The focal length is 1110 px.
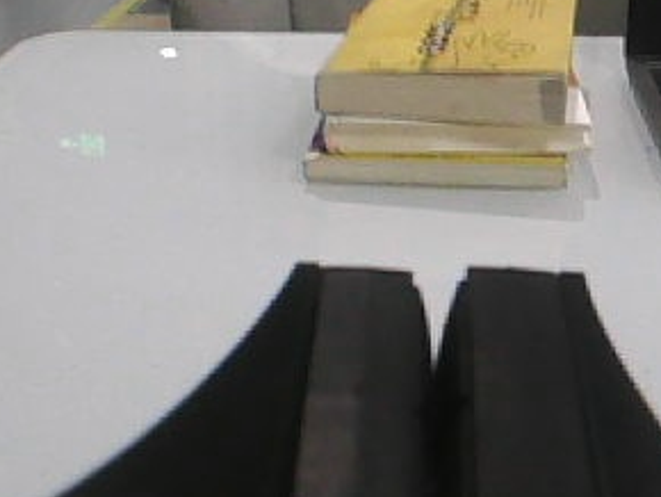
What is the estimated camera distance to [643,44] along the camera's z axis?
83.2 centimetres

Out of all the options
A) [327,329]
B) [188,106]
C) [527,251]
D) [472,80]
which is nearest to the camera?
[327,329]

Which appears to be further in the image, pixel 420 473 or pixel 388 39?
pixel 388 39

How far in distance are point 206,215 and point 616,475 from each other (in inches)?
22.29

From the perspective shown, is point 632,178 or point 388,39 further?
point 388,39

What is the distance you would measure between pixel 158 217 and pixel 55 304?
97mm

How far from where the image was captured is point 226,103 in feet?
2.627

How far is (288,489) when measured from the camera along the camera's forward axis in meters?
0.083

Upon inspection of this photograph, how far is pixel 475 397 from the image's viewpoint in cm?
9.2

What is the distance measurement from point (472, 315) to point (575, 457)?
0.87 inches

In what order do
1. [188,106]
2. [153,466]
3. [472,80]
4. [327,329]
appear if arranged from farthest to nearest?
[188,106] > [472,80] > [327,329] > [153,466]

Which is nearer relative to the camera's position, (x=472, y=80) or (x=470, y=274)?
(x=470, y=274)

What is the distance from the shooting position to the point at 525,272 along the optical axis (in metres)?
0.113

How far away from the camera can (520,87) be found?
2.064 feet

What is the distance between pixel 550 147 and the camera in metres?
0.647

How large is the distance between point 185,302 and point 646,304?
221 mm

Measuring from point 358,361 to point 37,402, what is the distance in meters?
0.412

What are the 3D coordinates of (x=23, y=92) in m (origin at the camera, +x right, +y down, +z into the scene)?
(-0.224, -0.116, 0.841)

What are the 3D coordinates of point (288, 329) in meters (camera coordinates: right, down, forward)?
(-0.004, 0.007, 0.105)

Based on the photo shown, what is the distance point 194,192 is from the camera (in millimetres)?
670

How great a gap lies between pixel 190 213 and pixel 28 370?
0.159m

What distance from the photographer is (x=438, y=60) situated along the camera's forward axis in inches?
25.95

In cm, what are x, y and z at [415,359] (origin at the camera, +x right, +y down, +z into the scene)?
(0.8, 1.0, 10.3)
